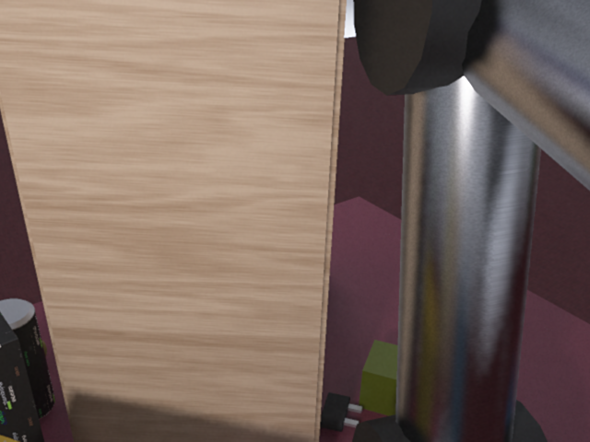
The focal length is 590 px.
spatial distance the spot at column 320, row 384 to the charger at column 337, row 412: 0.155 m.
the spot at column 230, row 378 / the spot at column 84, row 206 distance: 0.190 m.
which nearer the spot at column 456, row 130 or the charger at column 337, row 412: The spot at column 456, row 130.
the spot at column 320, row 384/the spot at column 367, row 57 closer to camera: The spot at column 367, row 57.
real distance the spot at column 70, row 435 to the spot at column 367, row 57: 0.515 m.
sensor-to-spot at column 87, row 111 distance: 0.402 m.
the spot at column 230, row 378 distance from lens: 0.510 m.
